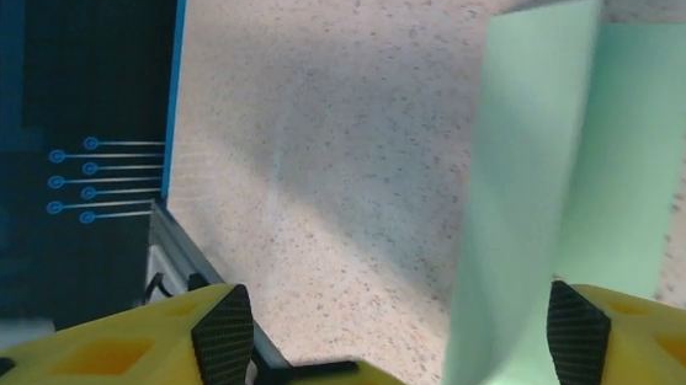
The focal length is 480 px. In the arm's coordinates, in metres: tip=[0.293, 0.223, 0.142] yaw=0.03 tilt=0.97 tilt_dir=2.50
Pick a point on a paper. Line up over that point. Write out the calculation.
Paper: at (584, 112)
Going straight down, the gripper lands at: (669, 236)
Error right in the picture ≈ -0.032 m
Error up in the picture ≈ 0.050 m
Picture right, in the arm's axes = (cos(yaw), sin(yaw)) = (cos(0.03), sin(0.03)) = (1.000, 0.030)
Picture up, in the arm's axes = (-sin(yaw), cos(yaw)) = (-0.030, 1.000)
Move = error right × picture right + error up × picture up = -0.032 × (1.000, 0.030) + 0.050 × (-0.030, 1.000) = (-0.034, 0.049) m
Target = tip + move = (0.293, 0.223) + (-0.034, 0.049) = (0.259, 0.272) m
Length of the move = √((-0.034)² + 0.049²) = 0.060 m
Already lined up (within 0.02 m)? 0.060 ≥ 0.02, so no
